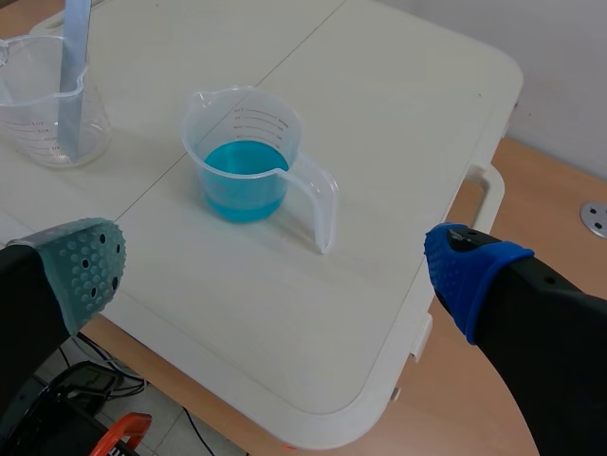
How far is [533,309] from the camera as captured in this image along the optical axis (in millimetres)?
74

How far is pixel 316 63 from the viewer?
0.45 metres

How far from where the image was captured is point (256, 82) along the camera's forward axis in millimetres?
424

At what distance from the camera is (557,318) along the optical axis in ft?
0.22

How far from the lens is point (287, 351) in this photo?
0.918 ft

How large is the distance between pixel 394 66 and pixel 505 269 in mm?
433

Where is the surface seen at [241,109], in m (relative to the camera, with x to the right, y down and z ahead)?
(-0.058, -0.098, 0.314)

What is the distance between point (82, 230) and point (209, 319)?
21.0 cm

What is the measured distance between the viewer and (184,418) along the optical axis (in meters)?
0.89

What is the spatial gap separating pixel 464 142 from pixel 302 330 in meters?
0.27

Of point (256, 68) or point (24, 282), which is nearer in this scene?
point (24, 282)

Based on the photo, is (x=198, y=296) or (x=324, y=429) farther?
(x=198, y=296)

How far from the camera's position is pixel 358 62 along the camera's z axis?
0.46 metres

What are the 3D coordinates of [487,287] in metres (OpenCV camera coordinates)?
(0.042, 0.014, 0.086)

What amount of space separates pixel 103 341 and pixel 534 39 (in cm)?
78.7

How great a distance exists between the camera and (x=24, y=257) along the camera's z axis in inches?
3.06
